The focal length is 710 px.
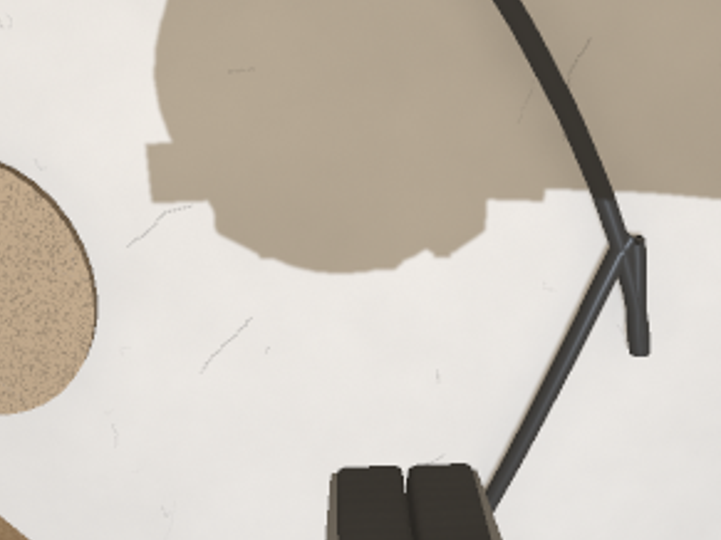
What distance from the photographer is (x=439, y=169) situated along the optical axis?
204mm

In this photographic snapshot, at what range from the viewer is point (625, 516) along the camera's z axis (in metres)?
0.257

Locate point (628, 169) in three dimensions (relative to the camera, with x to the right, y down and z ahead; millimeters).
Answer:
(80, -32, 204)

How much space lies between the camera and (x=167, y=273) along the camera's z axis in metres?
0.216

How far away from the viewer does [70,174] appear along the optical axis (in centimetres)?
20.3

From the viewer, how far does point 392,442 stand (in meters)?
0.241

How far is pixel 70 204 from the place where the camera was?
8.12 inches

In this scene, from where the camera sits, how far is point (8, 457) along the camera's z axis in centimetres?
24.3

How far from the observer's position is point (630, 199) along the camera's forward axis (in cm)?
20.7

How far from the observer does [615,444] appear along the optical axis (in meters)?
0.243
